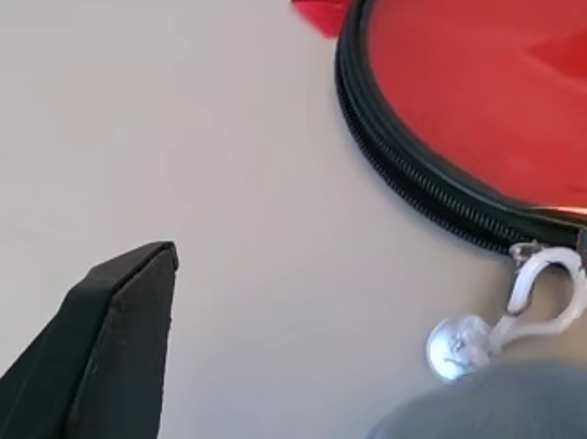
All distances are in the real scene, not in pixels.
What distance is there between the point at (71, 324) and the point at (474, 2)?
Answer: 23.0 centimeters.
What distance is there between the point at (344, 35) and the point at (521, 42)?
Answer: 6.7 centimeters.
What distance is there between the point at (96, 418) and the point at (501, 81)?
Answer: 21.1 centimeters.
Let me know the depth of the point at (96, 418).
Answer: 8.6 centimeters.
